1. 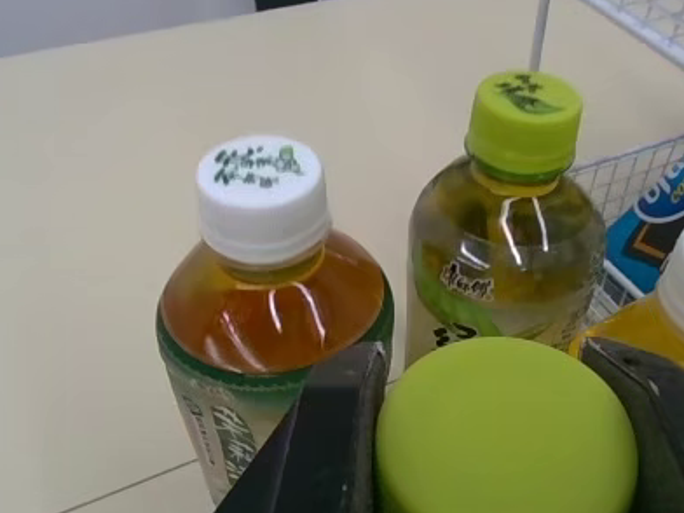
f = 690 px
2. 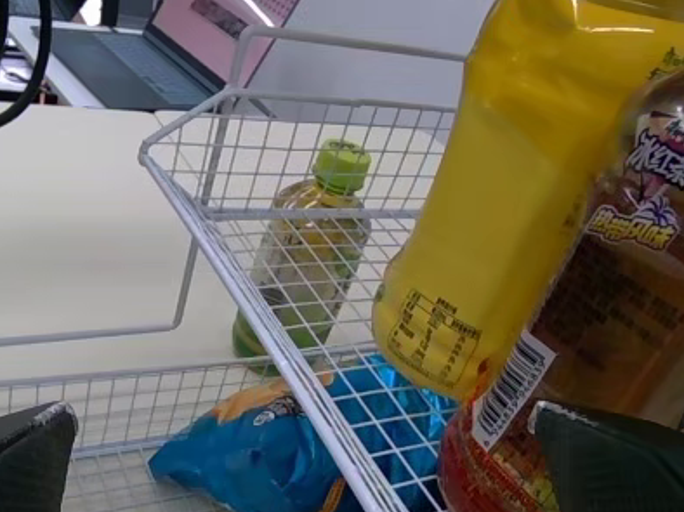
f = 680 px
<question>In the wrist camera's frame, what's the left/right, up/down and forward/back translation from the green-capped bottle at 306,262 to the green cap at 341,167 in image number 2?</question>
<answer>18 mm to the right, 50 mm up, 10 mm back.</answer>
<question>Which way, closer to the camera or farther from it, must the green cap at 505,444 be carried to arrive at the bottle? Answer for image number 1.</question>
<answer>Farther.</answer>
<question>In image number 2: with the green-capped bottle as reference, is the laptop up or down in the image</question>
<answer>Up.</answer>
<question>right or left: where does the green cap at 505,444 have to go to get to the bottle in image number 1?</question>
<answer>Left.</answer>
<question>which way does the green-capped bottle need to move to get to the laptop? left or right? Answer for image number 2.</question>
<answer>Left.</answer>
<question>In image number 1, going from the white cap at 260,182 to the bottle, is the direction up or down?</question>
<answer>Down.</answer>
